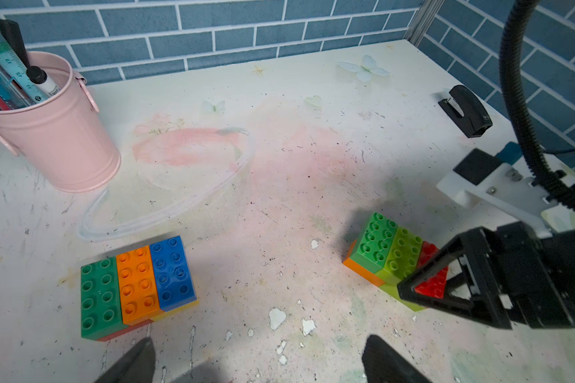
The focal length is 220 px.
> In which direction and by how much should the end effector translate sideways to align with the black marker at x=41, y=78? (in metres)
Approximately 0.198 m to the left.
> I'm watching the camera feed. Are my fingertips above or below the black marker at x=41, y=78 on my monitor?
The fingertips appear below the black marker at x=41, y=78 in the camera image.
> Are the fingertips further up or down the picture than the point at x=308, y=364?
In the picture, the fingertips appear further up.
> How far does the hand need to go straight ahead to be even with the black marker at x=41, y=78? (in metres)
Roughly 0.171 m ahead of the tips.
